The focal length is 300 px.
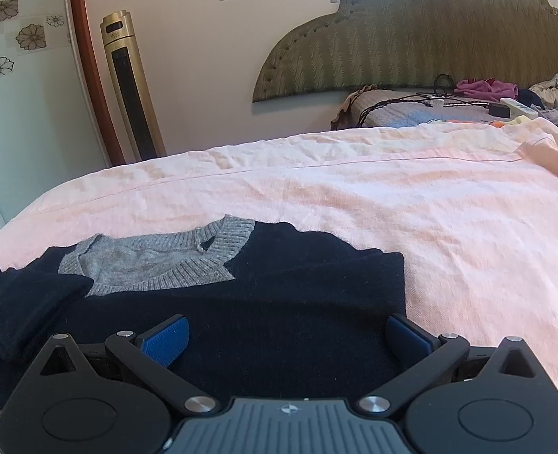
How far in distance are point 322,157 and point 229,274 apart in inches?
8.85

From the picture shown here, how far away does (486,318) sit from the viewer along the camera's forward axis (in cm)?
12.0

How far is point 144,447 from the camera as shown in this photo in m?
0.039

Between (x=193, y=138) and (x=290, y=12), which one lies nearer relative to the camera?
(x=290, y=12)

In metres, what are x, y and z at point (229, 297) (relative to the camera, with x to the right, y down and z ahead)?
(-0.028, 0.040, 0.165)

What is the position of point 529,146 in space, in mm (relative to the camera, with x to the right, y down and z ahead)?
(323, -113, 273)

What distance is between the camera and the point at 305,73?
3.517 feet

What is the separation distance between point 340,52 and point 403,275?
3.692ft

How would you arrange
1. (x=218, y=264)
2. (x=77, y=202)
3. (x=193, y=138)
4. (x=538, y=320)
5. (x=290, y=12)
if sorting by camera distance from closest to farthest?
1. (x=538, y=320)
2. (x=218, y=264)
3. (x=77, y=202)
4. (x=290, y=12)
5. (x=193, y=138)

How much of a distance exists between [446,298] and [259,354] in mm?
105

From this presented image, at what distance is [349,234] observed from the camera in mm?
214

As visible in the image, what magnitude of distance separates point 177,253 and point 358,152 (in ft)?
0.833

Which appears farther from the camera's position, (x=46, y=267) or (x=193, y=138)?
(x=193, y=138)

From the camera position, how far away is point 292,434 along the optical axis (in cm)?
4.6

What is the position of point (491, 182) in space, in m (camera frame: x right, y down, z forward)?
(0.209, -0.048, 0.237)

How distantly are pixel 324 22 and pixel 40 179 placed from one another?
49.00 inches

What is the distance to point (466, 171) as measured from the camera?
0.866 feet

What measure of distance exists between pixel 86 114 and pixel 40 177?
0.445 metres

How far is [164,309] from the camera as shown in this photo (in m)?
0.150

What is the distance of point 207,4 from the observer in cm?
95.7

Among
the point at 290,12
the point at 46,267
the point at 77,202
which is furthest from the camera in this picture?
the point at 290,12

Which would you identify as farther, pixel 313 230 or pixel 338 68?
pixel 338 68

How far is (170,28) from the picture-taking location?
1.008 m
